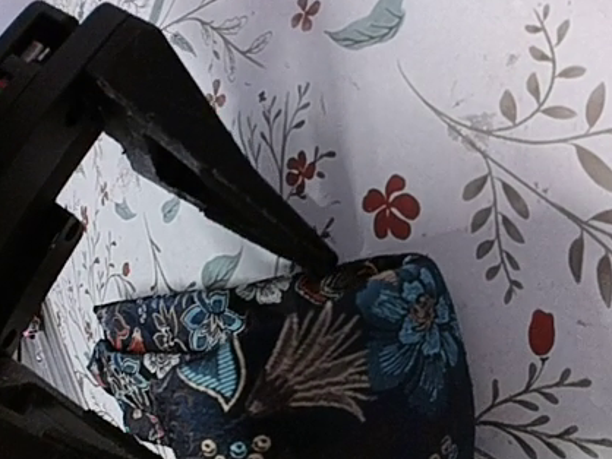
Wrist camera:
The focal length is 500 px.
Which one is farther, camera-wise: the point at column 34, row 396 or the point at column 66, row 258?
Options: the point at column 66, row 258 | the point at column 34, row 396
the point at column 66, row 258
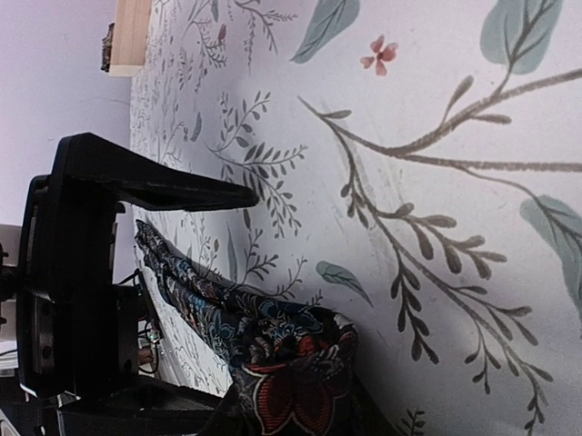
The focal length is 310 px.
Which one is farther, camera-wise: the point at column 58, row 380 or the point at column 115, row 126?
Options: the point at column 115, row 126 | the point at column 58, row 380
the point at column 115, row 126
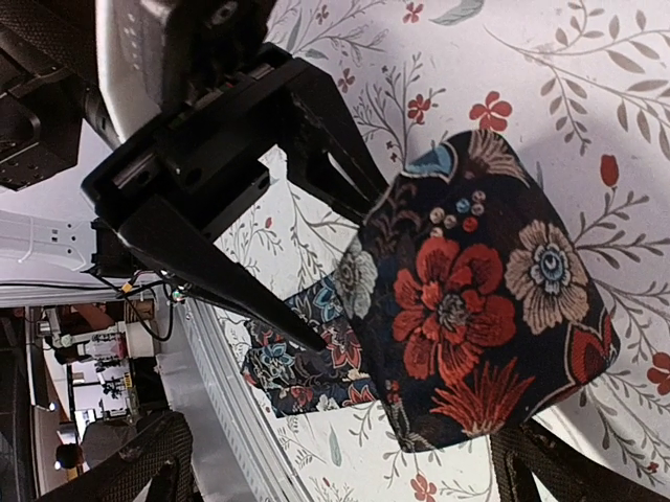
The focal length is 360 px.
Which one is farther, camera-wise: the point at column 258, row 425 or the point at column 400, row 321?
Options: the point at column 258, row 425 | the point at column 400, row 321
the point at column 258, row 425
